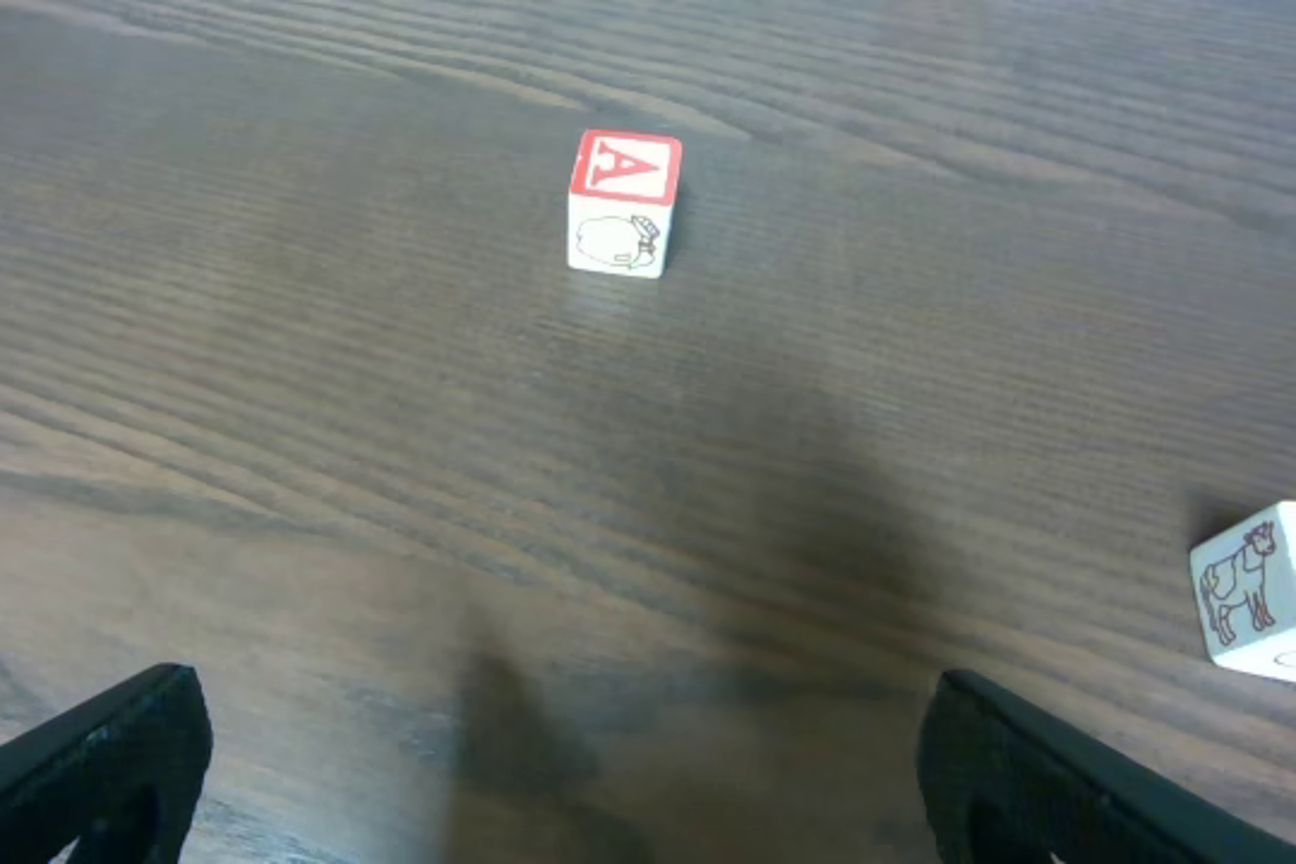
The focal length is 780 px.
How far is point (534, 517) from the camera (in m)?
0.20
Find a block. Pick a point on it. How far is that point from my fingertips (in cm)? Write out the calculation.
Where the fingertips would meet: at (550, 709), depth ≈ 9.5 cm
Block: at (625, 188), depth ≈ 22.4 cm
Forward = object depth - fingertip depth = 22.4 - 9.5 = 12.9 cm
Right of the fingertips ≈ 2.0 cm
Down from the fingertips ≈ -10.4 cm
Distance = sqrt(forward^2 + right^2 + down^2) = sqrt(12.9^2 + 2.0^2 + (-10.4)^2) = 16.7 cm
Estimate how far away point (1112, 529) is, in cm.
20.1
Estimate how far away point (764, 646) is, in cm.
18.7
